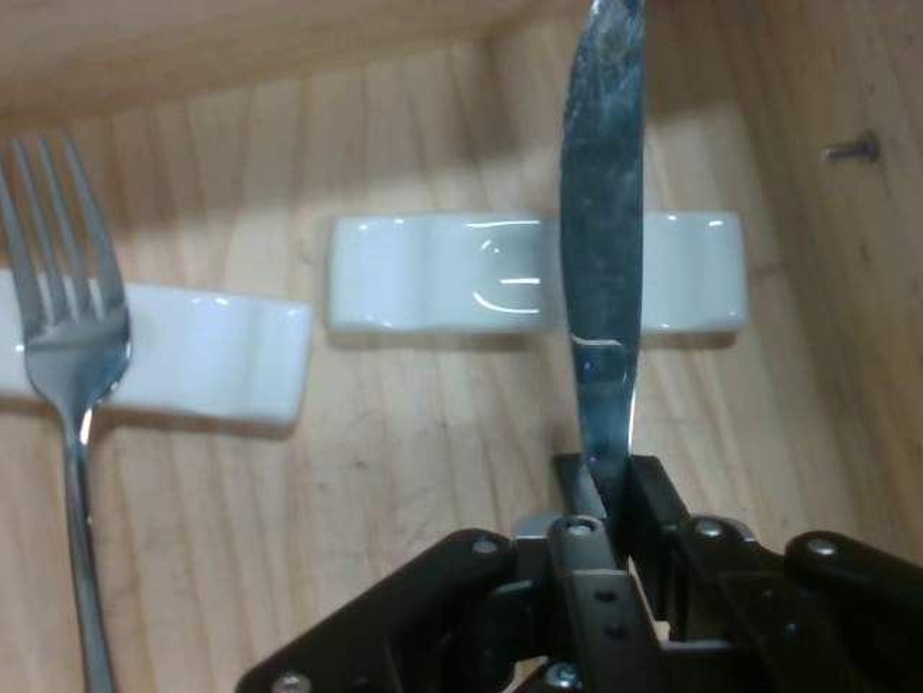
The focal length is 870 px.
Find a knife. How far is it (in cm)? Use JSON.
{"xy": [603, 246], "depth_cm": 17.9}
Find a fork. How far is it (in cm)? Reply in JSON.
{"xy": [65, 332], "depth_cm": 23.4}
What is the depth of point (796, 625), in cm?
10.5
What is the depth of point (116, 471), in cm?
24.3
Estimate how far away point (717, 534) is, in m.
0.137
